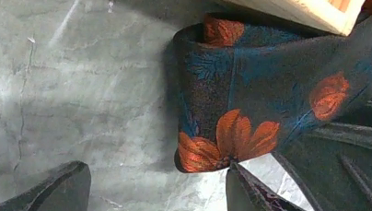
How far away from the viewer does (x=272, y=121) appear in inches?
5.63

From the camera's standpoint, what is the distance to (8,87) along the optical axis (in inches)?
5.01

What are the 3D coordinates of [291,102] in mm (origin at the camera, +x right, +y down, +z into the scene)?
(37, -1, 143)

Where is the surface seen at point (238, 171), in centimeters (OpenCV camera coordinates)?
(1.7, 2.1, 12.8)

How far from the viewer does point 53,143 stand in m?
0.14

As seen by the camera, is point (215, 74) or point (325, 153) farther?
point (325, 153)

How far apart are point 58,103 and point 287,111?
0.267ft

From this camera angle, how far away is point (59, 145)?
0.467 ft

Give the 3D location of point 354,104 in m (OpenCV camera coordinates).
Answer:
(0.070, 0.000, 0.167)

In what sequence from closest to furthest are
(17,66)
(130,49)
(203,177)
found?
(17,66) < (130,49) < (203,177)

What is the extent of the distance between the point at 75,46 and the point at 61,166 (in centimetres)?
4.5

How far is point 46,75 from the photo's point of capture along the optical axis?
133 millimetres

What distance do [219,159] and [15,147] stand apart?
0.235 feet

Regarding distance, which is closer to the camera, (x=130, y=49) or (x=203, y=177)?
(x=130, y=49)

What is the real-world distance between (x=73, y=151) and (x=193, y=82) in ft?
0.17

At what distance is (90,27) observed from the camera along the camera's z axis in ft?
0.45

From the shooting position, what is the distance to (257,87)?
136 mm

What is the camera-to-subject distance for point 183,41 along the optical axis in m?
0.14

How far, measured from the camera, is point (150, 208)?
0.573 ft

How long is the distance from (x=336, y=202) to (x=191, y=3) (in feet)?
0.33

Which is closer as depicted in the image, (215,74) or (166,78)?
(215,74)

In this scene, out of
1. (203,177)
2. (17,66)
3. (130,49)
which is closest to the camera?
(17,66)
